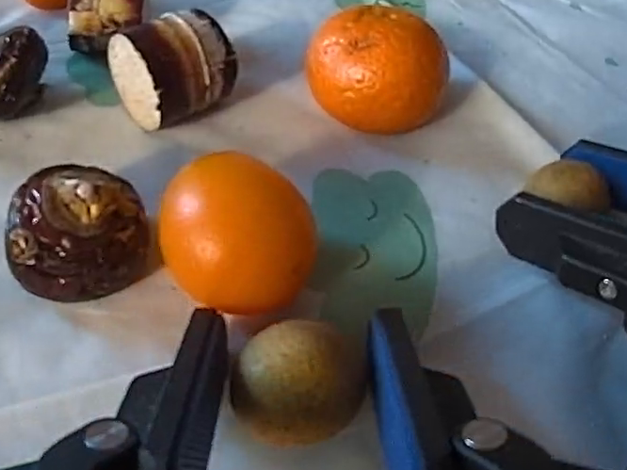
### Is the breadth of the round yellow-brown fruit seen at (298, 380) smaller than 0.5in? (Y/N)
N

### In this image, is the orange seen at (235, 222) narrower than 3.2in? (Y/N)
Y

### Camera distance of the round yellow-brown fruit seen at (298, 380)? No need to be exact. Reply in plain English.
The round yellow-brown fruit seen at (298, 380) lies at roughly 4in from the camera.

